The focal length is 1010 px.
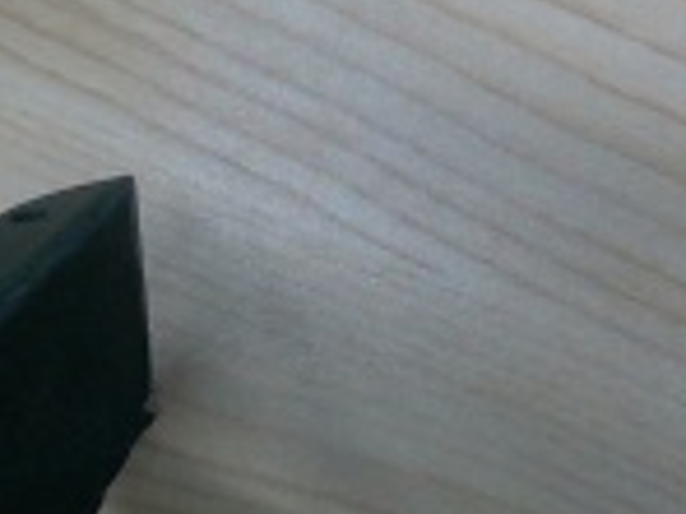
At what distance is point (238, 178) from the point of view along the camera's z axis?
113mm

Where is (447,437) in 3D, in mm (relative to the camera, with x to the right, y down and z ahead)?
(10, 18, 99)

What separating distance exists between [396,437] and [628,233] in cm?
3.3

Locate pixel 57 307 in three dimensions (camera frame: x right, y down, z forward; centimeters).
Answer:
(-2.1, 0.4, 7.6)

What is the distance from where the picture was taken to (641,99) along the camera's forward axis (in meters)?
0.11

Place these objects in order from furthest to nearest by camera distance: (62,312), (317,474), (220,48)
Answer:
1. (220,48)
2. (317,474)
3. (62,312)

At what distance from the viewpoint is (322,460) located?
10.0 centimetres

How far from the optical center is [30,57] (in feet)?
0.40

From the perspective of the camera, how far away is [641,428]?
0.10 meters

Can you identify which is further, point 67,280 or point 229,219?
point 229,219

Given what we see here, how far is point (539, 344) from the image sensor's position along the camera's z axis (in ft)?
0.34

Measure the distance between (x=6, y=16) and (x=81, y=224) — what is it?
0.06 meters

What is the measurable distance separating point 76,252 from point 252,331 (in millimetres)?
30

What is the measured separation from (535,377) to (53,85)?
0.07 meters

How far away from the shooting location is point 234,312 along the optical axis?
10.7 centimetres

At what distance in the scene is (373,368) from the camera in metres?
0.10

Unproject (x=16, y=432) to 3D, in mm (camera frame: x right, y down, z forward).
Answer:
(-22, 12, 71)

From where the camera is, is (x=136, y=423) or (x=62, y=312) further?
(x=136, y=423)

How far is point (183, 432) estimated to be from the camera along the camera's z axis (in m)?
0.10

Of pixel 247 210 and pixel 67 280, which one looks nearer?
pixel 67 280

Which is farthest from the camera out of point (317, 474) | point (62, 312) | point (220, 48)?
point (220, 48)

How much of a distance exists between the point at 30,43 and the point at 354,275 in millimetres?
50
